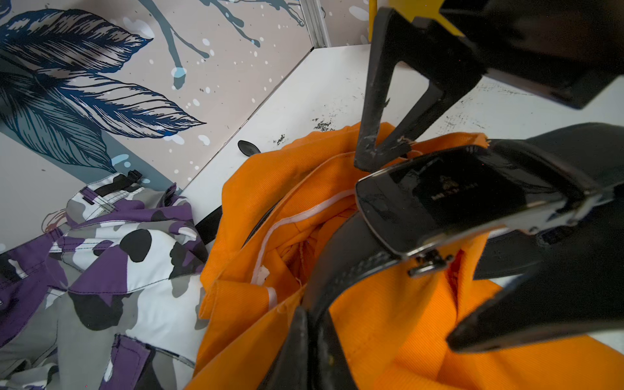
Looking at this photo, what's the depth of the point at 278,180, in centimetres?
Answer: Roughly 21.6 centimetres from the viewpoint.
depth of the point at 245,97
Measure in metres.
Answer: The camera is 0.568 metres from the point at 245,97.
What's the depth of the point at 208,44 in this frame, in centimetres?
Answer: That's 47.4 centimetres.
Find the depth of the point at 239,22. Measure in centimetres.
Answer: Around 51.1 centimetres.
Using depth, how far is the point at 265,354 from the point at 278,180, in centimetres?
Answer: roughly 13.5 centimetres
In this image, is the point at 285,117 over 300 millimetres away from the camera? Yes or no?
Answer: yes
